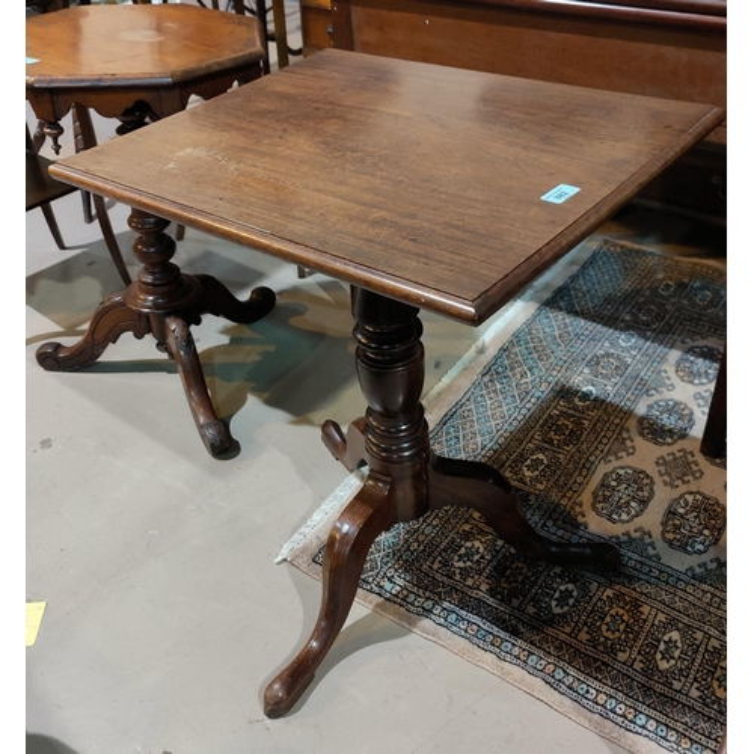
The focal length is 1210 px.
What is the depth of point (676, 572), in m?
2.048
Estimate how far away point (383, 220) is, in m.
1.610
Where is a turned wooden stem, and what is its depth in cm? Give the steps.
Position in the image: (394, 397)
Endpoints: (376, 294), (409, 517)
Size in the image = sqrt((409 - 376)^2 + (517 - 294)^2) = 225 px
True size: about 34.0 cm
Depth = focal length * true size / size in the image = 1210 * 34.0 / 225 = 182.8 cm
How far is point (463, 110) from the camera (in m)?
1.910
